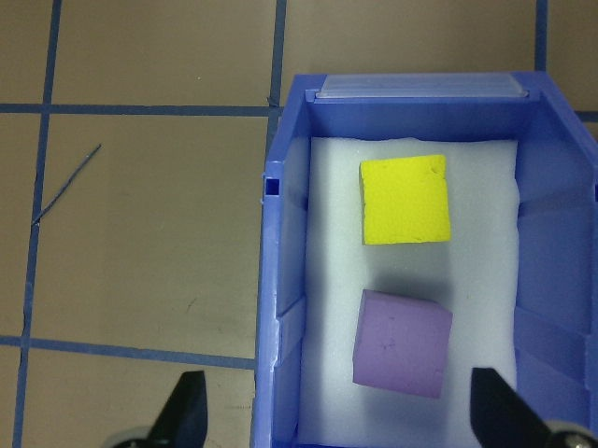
### How much farther from the camera is the surface at (x=335, y=21) than the yellow block at pixel (x=406, y=200)? Write numbers in words.
One hundred eleven millimetres

### quick check: the purple block at pixel (x=402, y=344) or the surface at (x=339, y=198) closer to cam?
The purple block at pixel (x=402, y=344)

### The yellow block at pixel (x=406, y=200) from the purple block at pixel (x=402, y=344), distance? Write numbers in words.
Ninety-eight millimetres

### Estimate the distance between the camera and the surface at (x=289, y=72). Write numbers in words.
Four hundred eight millimetres

### Could you work out the distance between the surface at (x=413, y=288) and the surface at (x=545, y=221)? Write numbers in words.
One hundred seven millimetres

### Tell me the distance between the camera and the surface at (x=542, y=294). Write numbers in words.
Two hundred ninety-seven millimetres

